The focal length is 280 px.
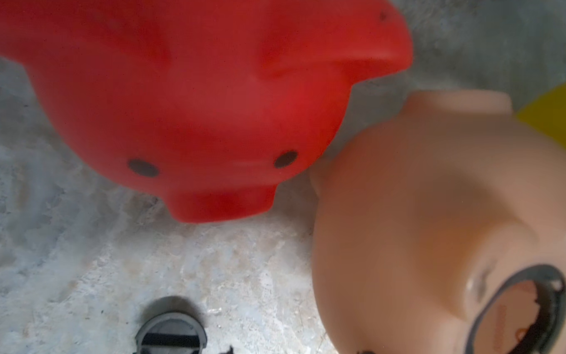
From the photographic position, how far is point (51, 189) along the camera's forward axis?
5.44 inches

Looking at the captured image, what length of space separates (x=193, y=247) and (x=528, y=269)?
0.464 ft

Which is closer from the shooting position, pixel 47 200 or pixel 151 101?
pixel 151 101

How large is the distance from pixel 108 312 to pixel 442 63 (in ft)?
0.798

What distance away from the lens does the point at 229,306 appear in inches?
6.06

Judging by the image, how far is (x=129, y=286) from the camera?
0.473 feet

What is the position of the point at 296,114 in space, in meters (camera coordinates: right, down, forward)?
(0.004, -0.015, 0.075)

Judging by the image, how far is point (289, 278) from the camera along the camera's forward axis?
162mm

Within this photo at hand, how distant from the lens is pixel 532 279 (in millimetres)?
77

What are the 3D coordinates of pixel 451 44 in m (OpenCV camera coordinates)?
(0.113, -0.082, 0.191)

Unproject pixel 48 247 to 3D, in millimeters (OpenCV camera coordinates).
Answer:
(-113, 32, 137)

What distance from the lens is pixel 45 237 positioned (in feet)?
0.450

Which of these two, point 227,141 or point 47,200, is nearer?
point 227,141

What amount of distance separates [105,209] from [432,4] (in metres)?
0.226

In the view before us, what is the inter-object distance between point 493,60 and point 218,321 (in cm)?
24.4

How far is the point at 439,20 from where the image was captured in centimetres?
19.0

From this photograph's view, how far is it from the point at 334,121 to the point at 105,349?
0.156m

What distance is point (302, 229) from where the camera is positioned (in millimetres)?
165

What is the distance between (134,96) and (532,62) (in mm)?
267

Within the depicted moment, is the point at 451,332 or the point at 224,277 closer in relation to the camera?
the point at 451,332

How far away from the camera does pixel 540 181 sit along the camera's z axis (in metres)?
0.078
